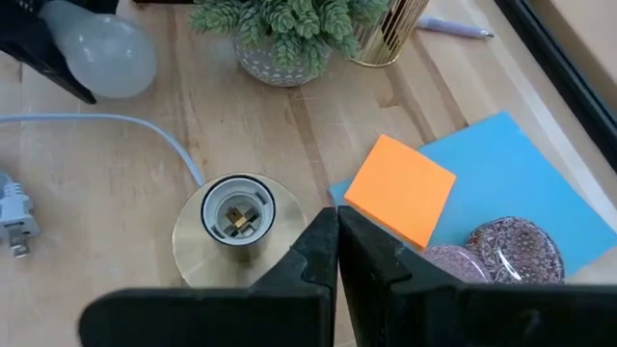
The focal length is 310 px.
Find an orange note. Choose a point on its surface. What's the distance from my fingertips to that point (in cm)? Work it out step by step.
Where the fingertips would meet: pixel (338, 227), depth ~ 10.9 cm
Orange note: pixel (400, 197), depth ~ 26.0 cm
Forward = object depth - fingertip depth = 26.0 - 10.9 = 15.1 cm
Right of the fingertips ~ 6.7 cm
Down from the fingertips ~ 0.1 cm
Total distance = sqrt(forward**2 + right**2 + down**2) = sqrt(15.1**2 + 6.7**2 + 0.1**2) = 16.5 cm
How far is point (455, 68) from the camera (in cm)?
34.7
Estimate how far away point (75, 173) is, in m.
0.24
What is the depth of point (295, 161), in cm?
27.2
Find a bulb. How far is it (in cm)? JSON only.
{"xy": [109, 50], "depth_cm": 20.8}
